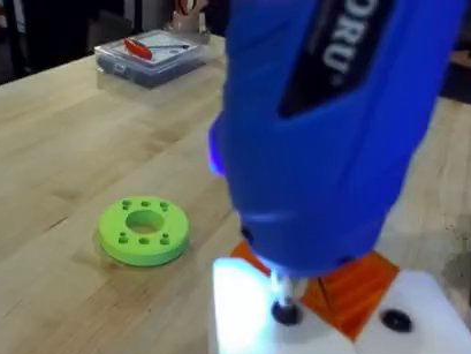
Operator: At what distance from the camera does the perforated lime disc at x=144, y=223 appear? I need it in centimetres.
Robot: 43.2cm
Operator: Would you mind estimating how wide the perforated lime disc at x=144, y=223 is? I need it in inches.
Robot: 3.3in
